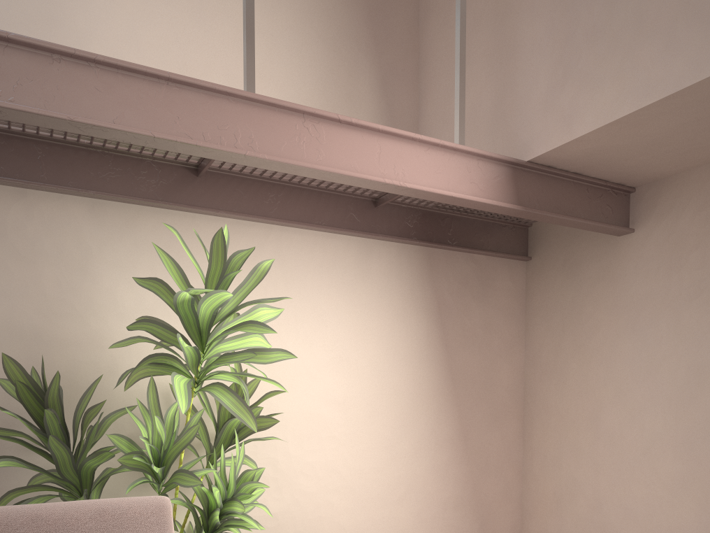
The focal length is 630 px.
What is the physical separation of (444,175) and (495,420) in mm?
1501

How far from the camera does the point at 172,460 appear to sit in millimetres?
1985

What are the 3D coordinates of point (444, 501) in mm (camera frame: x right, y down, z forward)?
(480, 1236, 3226)

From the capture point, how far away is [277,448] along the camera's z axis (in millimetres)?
2857

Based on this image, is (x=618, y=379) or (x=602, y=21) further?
(x=618, y=379)

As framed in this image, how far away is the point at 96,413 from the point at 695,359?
8.11ft

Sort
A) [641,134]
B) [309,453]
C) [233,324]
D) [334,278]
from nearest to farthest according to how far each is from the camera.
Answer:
[233,324]
[641,134]
[309,453]
[334,278]

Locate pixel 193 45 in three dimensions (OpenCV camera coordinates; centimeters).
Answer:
(-70, -93, 315)

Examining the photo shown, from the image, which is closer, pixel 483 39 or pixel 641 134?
pixel 641 134

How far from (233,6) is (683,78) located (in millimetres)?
1980

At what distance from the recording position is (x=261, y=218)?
2986mm

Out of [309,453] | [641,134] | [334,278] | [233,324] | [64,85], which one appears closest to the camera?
[64,85]

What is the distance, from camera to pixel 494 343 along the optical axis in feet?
11.7

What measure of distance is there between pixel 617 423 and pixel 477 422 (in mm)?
748

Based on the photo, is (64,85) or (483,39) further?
(483,39)

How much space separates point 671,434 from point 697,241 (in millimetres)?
842

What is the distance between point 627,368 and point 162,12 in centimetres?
261

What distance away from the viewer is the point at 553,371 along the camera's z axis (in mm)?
3424

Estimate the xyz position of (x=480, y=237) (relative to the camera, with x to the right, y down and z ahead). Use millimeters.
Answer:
(686, -151, 3604)

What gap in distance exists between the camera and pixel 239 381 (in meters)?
2.35

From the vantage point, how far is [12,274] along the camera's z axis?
99.2 inches

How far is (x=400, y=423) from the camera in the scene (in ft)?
10.4

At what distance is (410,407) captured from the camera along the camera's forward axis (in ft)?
10.6
